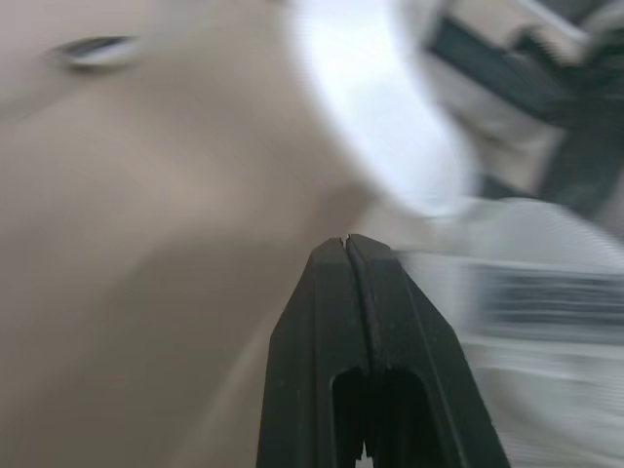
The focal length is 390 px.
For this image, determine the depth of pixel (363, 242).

~8.3 centimetres

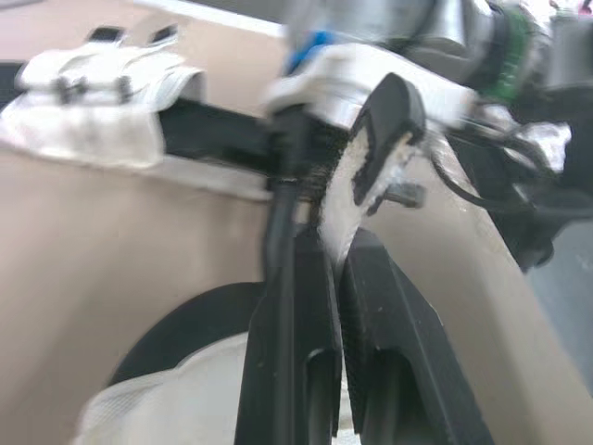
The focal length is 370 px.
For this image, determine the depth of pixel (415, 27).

~21.0 centimetres

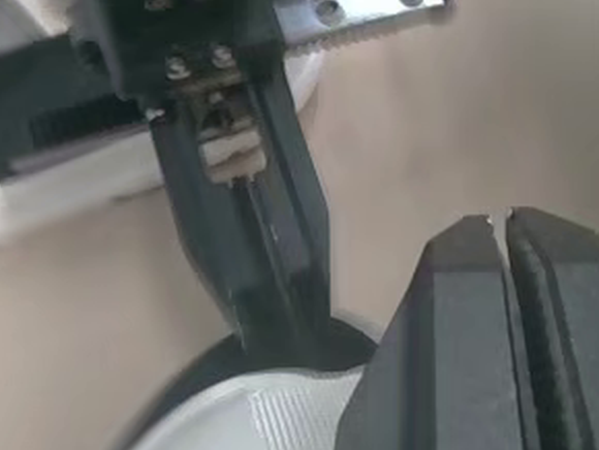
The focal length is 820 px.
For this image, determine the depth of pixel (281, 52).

~17.5 centimetres

